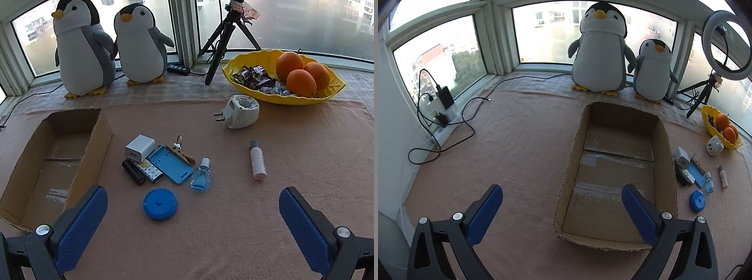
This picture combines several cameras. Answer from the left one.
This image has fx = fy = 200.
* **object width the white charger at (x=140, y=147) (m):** 0.052
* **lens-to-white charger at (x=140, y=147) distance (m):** 0.329
